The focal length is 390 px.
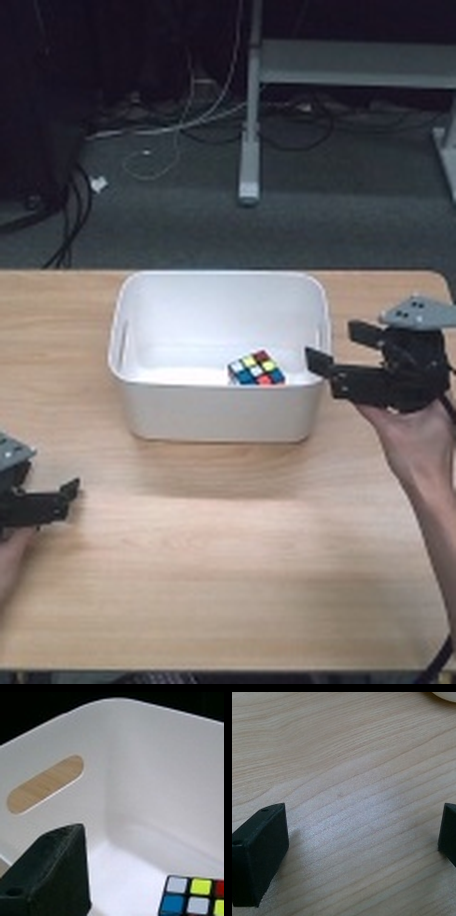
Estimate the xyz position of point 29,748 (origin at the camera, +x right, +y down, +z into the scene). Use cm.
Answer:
(-6.6, -4.5, 33.7)

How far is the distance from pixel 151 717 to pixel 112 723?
0.146 feet

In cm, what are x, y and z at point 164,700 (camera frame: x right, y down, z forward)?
(17.9, -34.8, 132.0)

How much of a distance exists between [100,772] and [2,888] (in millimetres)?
322

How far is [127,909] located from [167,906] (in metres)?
0.086

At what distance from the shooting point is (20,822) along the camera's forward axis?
13.80 inches

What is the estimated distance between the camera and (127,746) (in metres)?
0.380

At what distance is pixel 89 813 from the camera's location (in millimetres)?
403

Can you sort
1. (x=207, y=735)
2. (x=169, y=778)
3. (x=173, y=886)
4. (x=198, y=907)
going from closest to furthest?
(x=198, y=907) < (x=173, y=886) < (x=207, y=735) < (x=169, y=778)

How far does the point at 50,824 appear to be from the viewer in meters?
0.374

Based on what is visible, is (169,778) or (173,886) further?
(169,778)

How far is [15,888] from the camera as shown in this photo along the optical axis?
2.89 inches

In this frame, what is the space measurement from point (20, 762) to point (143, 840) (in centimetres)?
15.1

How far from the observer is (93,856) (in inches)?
16.23

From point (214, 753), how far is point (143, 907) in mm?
151

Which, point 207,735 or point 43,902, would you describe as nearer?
point 43,902

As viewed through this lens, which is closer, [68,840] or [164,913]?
[68,840]

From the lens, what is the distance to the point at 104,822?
1.375 ft

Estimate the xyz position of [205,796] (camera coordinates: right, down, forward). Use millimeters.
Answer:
(83, -8, 339)

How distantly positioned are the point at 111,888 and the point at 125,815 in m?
0.087

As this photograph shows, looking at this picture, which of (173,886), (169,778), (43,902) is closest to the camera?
(43,902)

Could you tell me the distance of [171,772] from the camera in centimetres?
35.8

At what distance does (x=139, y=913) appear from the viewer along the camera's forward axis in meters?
0.343
